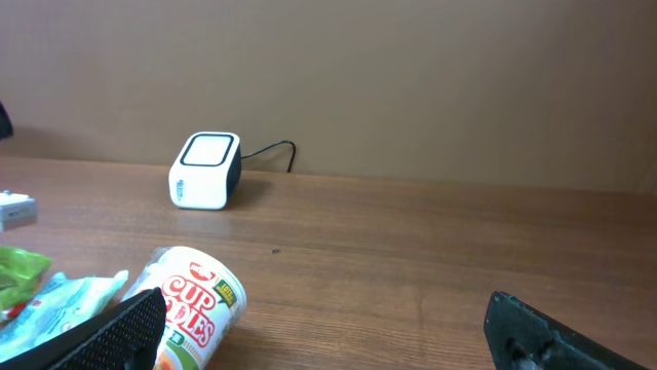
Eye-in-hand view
Q1. What distance along the pointing axis separates the jaws from the green packet? (in meters)
A1. The green packet: 0.202 m.

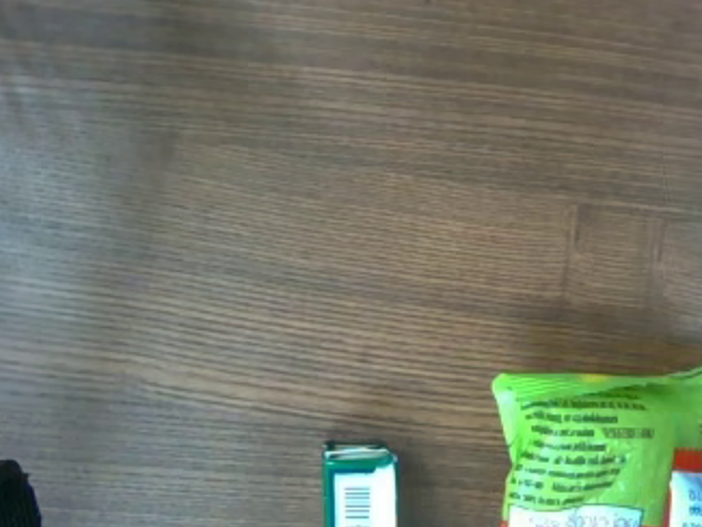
Q2. What distance along the pointing axis separates the jaws from the packet at (614, 435)? (in meters)
A2. The packet at (614, 435): 0.117 m.

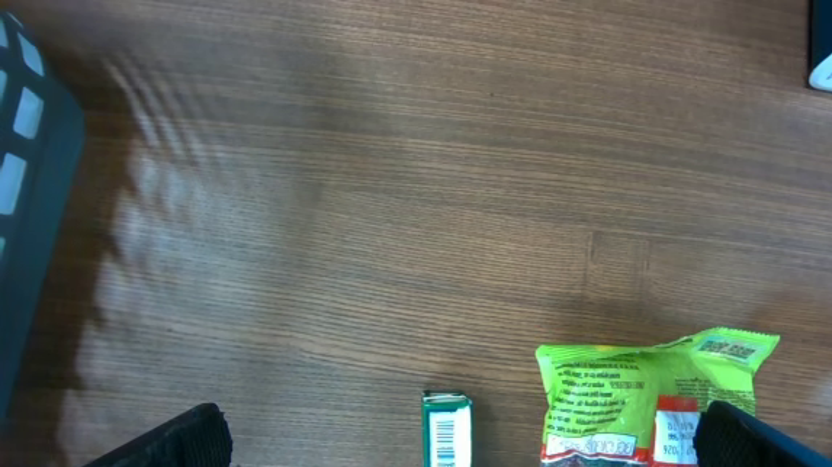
Q3. What distance along the pointing axis separates the jaws from the green snack bag at (604, 382)? (in meters)
A3. The green snack bag at (604, 382): 0.118 m.

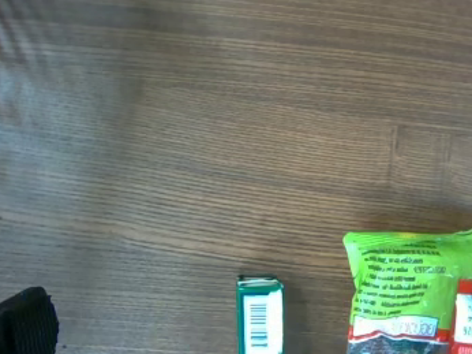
Q4. What distance along the pointing axis separates the jaws from the green snack bag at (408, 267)? (in meters)
A4. The green snack bag: 0.118 m.

